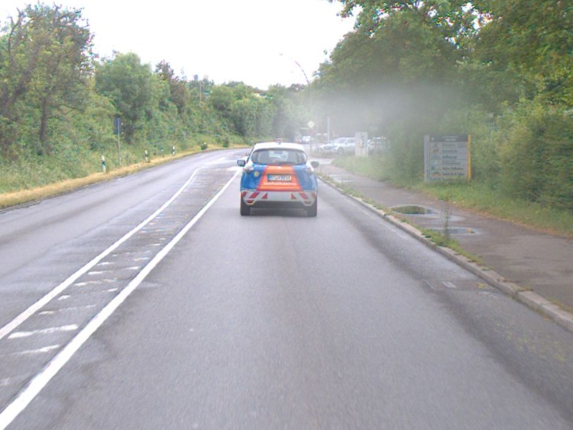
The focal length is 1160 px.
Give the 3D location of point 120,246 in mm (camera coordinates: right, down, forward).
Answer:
(-2457, 442, 17233)

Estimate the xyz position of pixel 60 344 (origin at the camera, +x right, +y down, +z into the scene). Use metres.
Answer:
(-1.71, 0.93, 8.85)

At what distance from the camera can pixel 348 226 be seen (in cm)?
2172

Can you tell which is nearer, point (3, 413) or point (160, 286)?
point (3, 413)

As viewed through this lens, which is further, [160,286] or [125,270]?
[125,270]

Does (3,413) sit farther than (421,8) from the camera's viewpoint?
No

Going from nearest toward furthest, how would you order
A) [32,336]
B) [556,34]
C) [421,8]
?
1. [32,336]
2. [556,34]
3. [421,8]

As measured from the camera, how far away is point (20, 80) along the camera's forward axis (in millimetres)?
47243

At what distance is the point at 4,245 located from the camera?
1836 centimetres

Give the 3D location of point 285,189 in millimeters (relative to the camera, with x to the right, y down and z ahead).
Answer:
(-22, -513, 24442)

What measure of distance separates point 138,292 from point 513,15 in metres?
14.4

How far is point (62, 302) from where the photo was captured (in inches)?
439

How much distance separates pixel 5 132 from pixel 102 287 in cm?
3668

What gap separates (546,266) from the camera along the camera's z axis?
13919mm

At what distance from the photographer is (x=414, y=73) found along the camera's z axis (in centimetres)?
4030

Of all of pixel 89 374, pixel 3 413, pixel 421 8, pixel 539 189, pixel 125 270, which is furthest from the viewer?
pixel 421 8

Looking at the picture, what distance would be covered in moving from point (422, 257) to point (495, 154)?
1598 cm

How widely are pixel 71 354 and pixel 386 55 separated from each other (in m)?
39.2

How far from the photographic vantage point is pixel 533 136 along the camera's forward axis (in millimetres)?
26790

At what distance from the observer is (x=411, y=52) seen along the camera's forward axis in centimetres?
4551

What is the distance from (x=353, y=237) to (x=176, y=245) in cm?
338

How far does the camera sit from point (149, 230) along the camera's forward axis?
20.3 metres

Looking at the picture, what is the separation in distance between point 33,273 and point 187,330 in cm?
470
